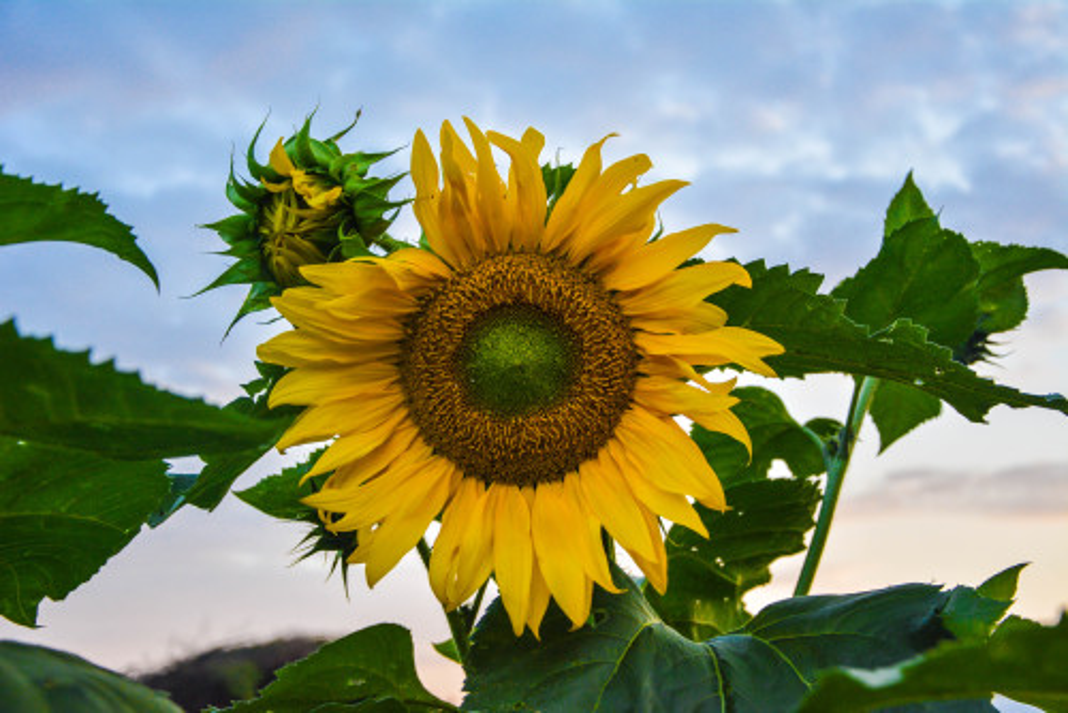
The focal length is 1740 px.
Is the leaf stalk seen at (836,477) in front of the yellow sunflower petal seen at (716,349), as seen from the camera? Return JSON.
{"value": false}
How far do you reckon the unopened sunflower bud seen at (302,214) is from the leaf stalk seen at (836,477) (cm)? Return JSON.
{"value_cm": 28.8}
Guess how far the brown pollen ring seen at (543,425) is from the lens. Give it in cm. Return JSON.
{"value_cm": 63.4}
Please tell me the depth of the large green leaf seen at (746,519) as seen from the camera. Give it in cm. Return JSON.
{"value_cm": 72.8}
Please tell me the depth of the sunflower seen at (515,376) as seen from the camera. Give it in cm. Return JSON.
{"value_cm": 64.2}
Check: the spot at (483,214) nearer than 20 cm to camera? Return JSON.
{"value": false}
